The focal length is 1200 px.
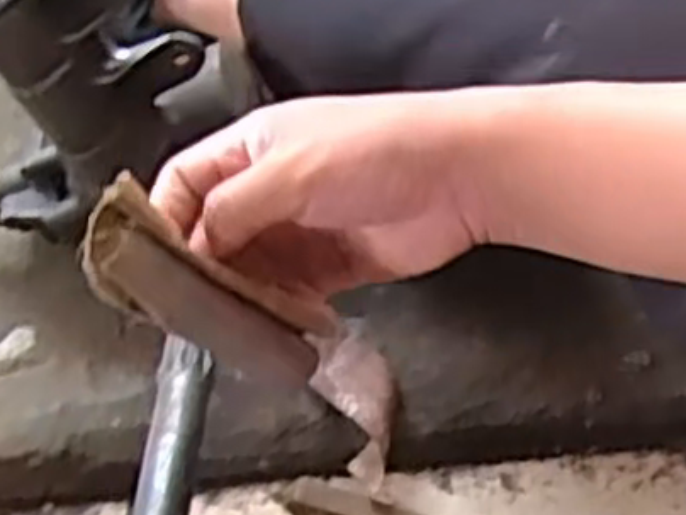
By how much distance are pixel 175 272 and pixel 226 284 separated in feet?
0.07

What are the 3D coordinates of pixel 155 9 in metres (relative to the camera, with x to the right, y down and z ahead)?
(-0.140, -0.186, 0.899)

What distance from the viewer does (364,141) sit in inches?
19.01

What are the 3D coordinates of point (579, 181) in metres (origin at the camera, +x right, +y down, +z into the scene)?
(0.096, -0.031, 0.475)

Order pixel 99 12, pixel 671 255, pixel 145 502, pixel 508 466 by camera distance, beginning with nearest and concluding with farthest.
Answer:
pixel 671 255, pixel 145 502, pixel 99 12, pixel 508 466

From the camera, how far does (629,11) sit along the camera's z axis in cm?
58.4

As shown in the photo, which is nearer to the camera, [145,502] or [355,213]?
[355,213]

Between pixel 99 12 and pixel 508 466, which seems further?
pixel 508 466

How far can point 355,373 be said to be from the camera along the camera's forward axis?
816 mm

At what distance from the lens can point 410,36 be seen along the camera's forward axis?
2.253 ft

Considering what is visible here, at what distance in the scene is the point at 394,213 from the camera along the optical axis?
1.616 feet

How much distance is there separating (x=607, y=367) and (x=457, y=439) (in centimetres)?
11.3

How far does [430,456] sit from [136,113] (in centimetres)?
30.1

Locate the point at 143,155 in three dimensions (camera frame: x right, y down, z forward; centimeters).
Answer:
(-12.9, -6.7, 78.8)

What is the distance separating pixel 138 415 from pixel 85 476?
0.06 metres

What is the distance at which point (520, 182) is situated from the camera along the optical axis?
480 millimetres

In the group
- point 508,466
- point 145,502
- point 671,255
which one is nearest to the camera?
point 671,255

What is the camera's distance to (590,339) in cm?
82.8

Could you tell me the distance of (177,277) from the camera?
0.49 metres

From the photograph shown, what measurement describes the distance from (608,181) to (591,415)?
367 mm

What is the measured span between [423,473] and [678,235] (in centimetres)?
39.3

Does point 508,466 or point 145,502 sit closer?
point 145,502

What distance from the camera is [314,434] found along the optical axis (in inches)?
32.68
